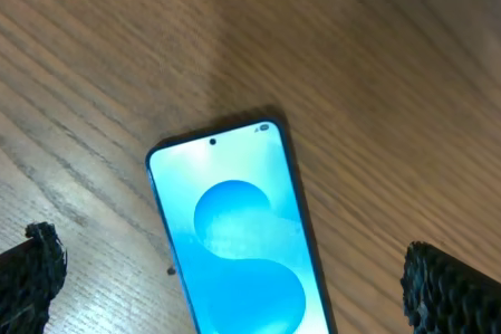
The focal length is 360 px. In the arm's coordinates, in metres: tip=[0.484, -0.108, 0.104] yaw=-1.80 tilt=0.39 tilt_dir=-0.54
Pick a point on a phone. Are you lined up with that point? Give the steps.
Phone: at (227, 188)
Where the gripper would land: (208, 178)
Error right in the picture ≈ 0.011 m
Error up in the picture ≈ -0.006 m
Picture right, in the arm's axes = (cos(yaw), sin(yaw)) = (cos(-1.80), sin(-1.80)) = (-0.227, -0.974)
Picture up, in the arm's axes = (-sin(yaw), cos(yaw)) = (0.974, -0.227)
Move = error right × picture right + error up × picture up = 0.011 × (-0.227, -0.974) + (-0.006) × (0.974, -0.227) = (-0.008, -0.009) m
Goal = tip + move = (0.484, -0.108) + (-0.008, -0.009) = (0.476, -0.117) m
Length of the move = √((-0.008)² + (-0.009)²) = 0.012 m
Lined up (within 0.02 m)? 0.012 < 0.02, so yes
